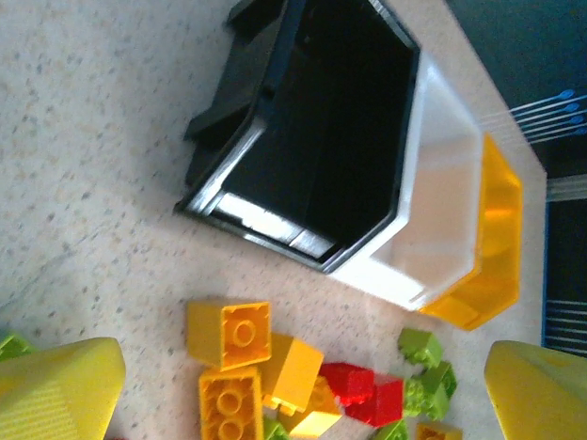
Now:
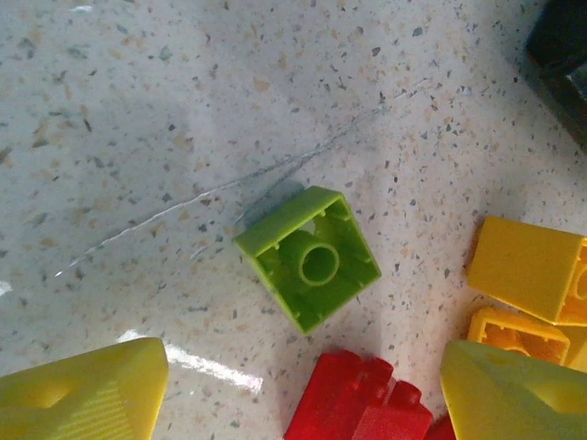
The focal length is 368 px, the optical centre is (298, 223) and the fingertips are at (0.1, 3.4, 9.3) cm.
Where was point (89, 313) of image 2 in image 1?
out of view
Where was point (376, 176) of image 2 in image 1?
[77, 301]
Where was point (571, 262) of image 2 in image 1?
[219, 325]
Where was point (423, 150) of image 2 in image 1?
[117, 271]
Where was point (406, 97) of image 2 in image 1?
[89, 240]
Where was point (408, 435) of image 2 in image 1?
out of view
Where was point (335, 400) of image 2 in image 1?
out of view
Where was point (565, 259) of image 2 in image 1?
[216, 323]
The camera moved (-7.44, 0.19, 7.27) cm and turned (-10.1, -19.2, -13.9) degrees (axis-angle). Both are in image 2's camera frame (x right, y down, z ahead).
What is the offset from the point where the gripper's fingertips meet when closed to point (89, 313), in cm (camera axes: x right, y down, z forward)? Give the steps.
Same point in image 1: out of view, so can't triangulate
Depth by eye ≈ 10.5 cm
Right of the camera = (x - centre x) × depth / focal length = (89 - 298) × 10.5 / 368 = -6.0 cm
Down from the camera = (y - centre y) × depth / focal length = (313 - 223) × 10.5 / 368 = 2.6 cm
From the fingertips = (right, down, depth) - fingertips = (-6.0, 2.6, 10.5) - (0.1, 3.4, 9.3) = (-6.1, -0.8, 1.2) cm
If I closed now, would that point be between the fingertips? no
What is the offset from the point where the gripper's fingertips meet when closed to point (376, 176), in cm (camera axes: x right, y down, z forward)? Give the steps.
Same point in image 1: (77, 301)
Lens distortion: small
Corrected for the turn = (77, 301) rotated by (10.1, 19.2, 13.9) degrees = (219, 196)
Parallax in x = 219 - 376 = -157 px
Pixels from centre = 219 - 298 = -79 px
Depth = (focal length × move right - pixels from centre × move ahead) / parallax = (368 × (-7.44) - (-79) × 7.27) / (-157) = (-2737.92 - (-574.33)) / (-157) = -2163.59 / (-157) = 13.8 cm
Right of the camera = (x - centre x) × depth / focal length = (376 - 298) × 13.8 / 368 = 2.9 cm
Down from the camera = (y - centre y) × depth / focal length = (176 - 223) × 13.8 / 368 = -1.8 cm
From the fingertips = (right, down, depth) - fingertips = (2.9, -1.8, 13.8) - (0.1, 3.4, 9.3) = (2.8, -5.2, 4.5) cm
If I closed now, would that point be between the fingertips? no
